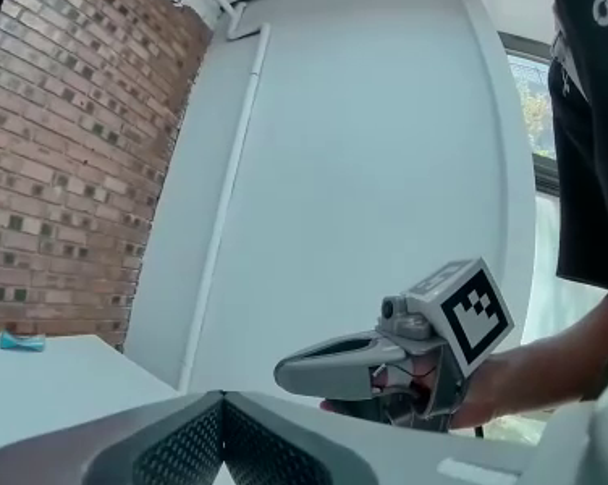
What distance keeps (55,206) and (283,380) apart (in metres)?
0.92

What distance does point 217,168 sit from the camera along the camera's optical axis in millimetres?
961

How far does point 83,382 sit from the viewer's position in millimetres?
382

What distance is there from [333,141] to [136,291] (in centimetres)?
103.9

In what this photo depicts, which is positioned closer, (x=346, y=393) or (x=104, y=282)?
(x=346, y=393)

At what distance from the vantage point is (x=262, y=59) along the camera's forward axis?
1035 mm

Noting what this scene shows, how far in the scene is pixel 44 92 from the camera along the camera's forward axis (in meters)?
0.45

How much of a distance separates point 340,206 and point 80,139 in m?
0.94

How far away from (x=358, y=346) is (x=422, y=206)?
0.64 m

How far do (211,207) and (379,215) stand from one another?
0.61 m

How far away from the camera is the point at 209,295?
831 mm

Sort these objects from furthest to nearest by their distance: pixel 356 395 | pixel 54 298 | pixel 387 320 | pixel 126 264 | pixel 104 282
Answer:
1. pixel 126 264
2. pixel 104 282
3. pixel 54 298
4. pixel 387 320
5. pixel 356 395

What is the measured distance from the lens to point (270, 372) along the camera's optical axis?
0.72 m

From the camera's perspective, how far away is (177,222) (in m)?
0.95

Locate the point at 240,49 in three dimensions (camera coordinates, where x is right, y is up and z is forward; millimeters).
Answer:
(-262, 1032, 1115)

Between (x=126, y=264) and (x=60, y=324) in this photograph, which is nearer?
(x=60, y=324)

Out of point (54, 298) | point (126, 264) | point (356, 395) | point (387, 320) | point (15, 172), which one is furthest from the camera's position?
point (126, 264)

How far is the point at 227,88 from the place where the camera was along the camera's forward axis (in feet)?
3.49

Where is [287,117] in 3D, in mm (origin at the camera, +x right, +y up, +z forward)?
(-46, 490, 933)

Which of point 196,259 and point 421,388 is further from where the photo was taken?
point 196,259

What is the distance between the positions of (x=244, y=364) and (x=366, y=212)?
0.63 m

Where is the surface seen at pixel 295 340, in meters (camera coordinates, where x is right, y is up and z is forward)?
(-0.017, -0.301, 0.730)

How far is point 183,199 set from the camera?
970 mm
